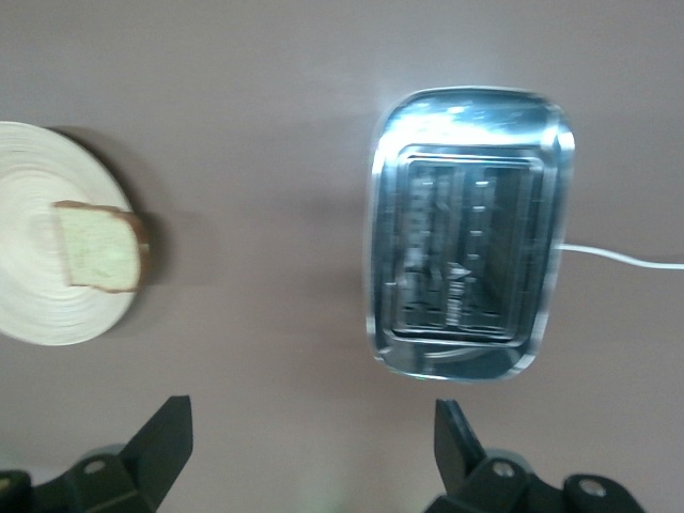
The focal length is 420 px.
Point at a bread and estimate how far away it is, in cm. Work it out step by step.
Position in the image: (102, 248)
Edges: (100, 205), (100, 290)
Apparent size = 290 − 205 = 85 px
True size ≈ 11.3 cm
Depth = focal length × true size ÷ apparent size = 420 × 11.3 ÷ 85 = 55.8 cm
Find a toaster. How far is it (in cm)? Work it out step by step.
Position in the image: (470, 231)
Edges: (398, 104), (543, 332)
Apparent size = √((543 − 398)² + (332 − 104)²) = 270 px
True size ≈ 23.1 cm
Depth = focal length × true size ÷ apparent size = 420 × 23.1 ÷ 270 = 35.9 cm
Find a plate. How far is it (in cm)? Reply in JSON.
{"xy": [32, 289], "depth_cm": 59.5}
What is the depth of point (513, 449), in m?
0.59
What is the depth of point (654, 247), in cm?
49.7
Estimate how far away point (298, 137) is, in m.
0.51
